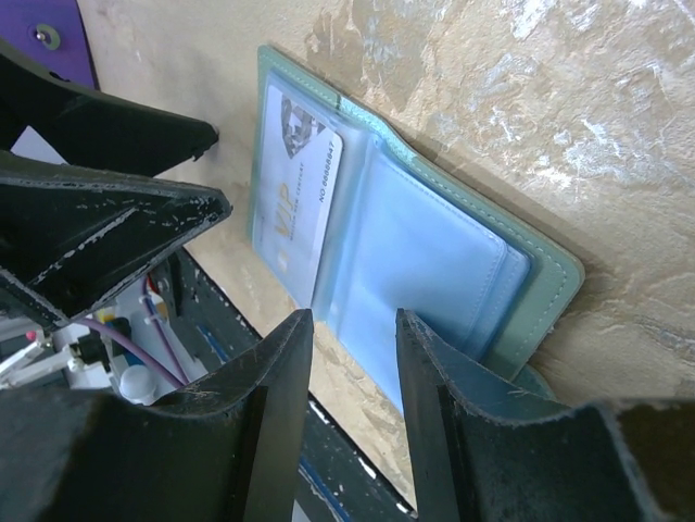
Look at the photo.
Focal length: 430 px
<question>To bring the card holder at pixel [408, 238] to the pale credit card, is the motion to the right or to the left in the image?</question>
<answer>left</answer>
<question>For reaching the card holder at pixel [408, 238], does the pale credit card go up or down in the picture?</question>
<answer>down</answer>
